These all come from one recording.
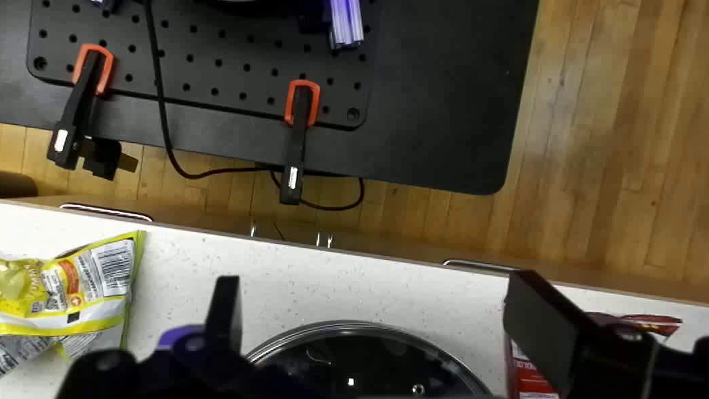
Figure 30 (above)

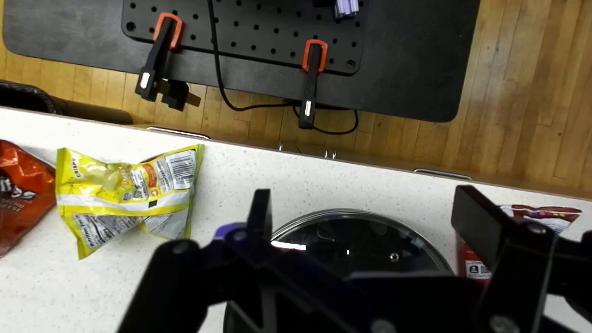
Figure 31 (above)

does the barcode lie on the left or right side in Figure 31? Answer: left
